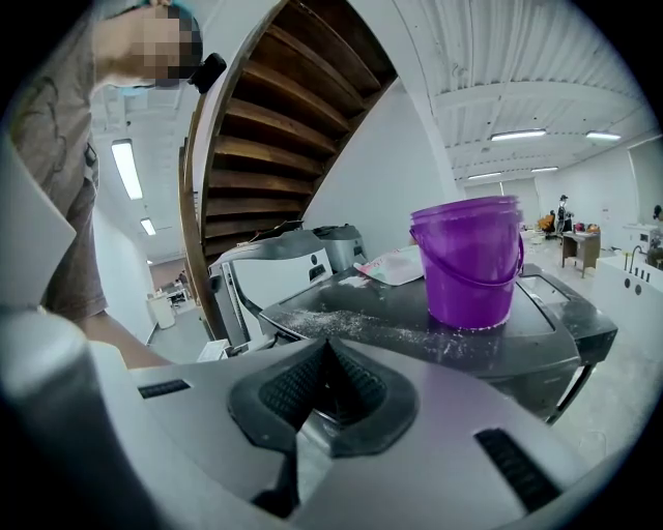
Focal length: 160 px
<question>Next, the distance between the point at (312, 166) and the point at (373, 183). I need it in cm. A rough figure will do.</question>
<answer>The actual distance between the point at (312, 166) and the point at (373, 183) is close to 68 cm.</answer>
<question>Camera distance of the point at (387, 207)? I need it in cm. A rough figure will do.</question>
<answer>From the lens, the point at (387, 207) is about 137 cm away.</answer>
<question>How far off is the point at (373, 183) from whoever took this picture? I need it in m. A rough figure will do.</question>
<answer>Seen from the camera, the point at (373, 183) lies at a depth of 1.39 m.</answer>
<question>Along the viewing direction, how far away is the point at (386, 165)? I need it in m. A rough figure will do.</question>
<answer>The estimated depth of the point at (386, 165) from the camera is 1.28 m.</answer>
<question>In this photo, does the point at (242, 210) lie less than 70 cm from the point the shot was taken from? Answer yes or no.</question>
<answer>no</answer>
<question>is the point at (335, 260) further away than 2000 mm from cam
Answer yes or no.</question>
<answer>no</answer>
